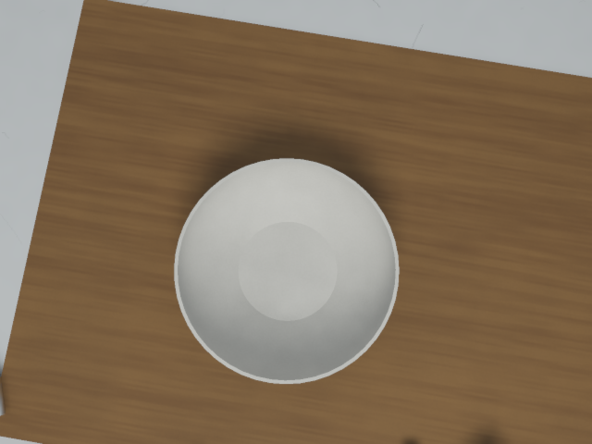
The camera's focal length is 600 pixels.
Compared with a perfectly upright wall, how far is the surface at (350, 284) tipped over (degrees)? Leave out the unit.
55
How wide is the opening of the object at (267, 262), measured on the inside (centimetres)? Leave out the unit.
9.5
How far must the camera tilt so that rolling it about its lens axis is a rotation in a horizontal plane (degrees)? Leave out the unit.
6
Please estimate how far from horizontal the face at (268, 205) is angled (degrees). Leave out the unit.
37
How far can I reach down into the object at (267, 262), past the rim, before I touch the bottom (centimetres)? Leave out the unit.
2.8
